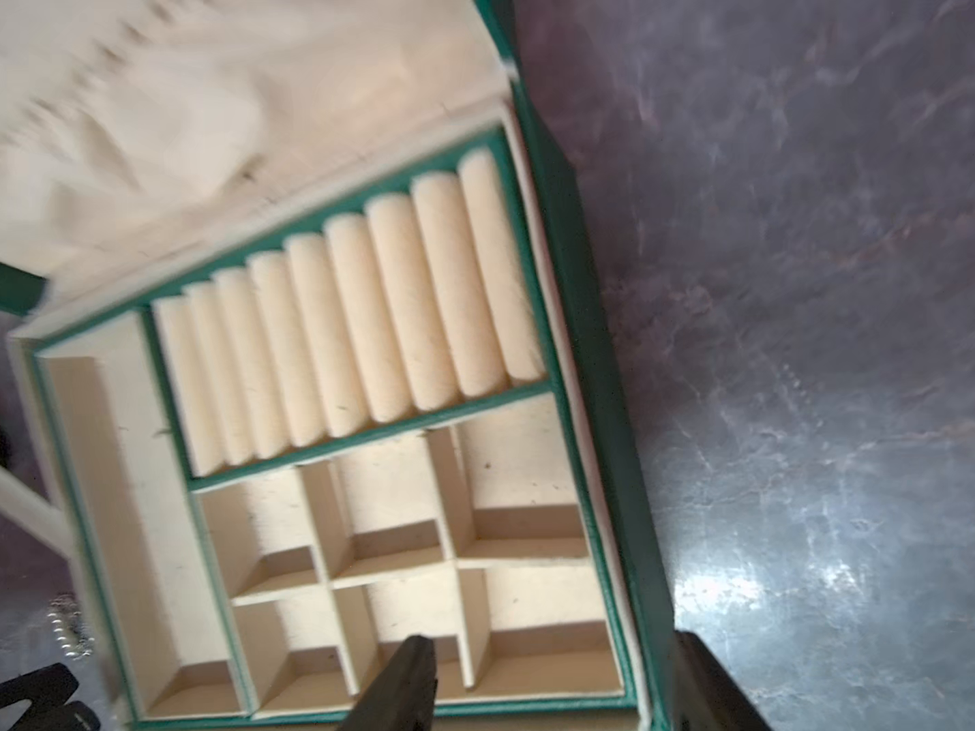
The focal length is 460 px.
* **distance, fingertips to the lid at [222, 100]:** 6.4 in.
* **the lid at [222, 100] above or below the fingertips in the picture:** Above.
